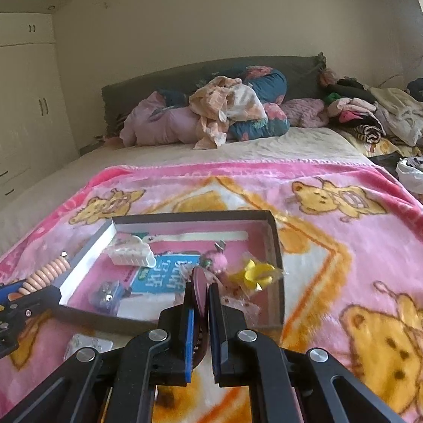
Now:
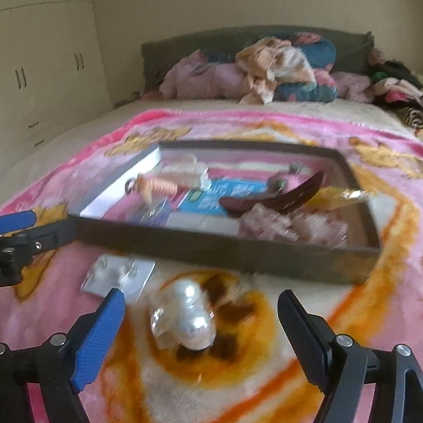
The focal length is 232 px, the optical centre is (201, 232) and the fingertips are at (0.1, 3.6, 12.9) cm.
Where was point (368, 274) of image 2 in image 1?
[277, 340]
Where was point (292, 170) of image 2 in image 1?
[219, 249]
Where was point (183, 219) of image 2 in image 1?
[132, 302]
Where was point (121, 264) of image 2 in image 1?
[89, 343]
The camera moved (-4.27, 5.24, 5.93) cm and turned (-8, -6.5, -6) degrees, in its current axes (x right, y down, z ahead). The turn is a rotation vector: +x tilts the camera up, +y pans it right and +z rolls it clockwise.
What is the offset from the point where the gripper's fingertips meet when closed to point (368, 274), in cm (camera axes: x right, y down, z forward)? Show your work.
Same point in image 1: (277, 340)
Lens distortion: too large to triangulate
Estimated depth ≈ 14.5 cm
Right of the camera ≈ 13.1 cm
Down from the camera ≈ 3.3 cm
From the fingertips = (right, down, depth) − fingertips = (13.1, 3.3, 14.5) − (0.1, 3.6, 12.9) = (13.0, -0.3, 1.6) cm
Between the fingers? no
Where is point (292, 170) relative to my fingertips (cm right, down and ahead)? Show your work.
Same point in image 1: (219, 249)
Lens distortion: too large to triangulate
Estimated depth ≈ 23.1 cm
Right of the camera ≈ 9.9 cm
Down from the camera ≈ -6.6 cm
From the fingertips = (right, down, depth) − fingertips = (9.9, -6.6, 23.1) − (0.1, 3.6, 12.9) = (9.8, -10.2, 10.2) cm
Between the fingers? no
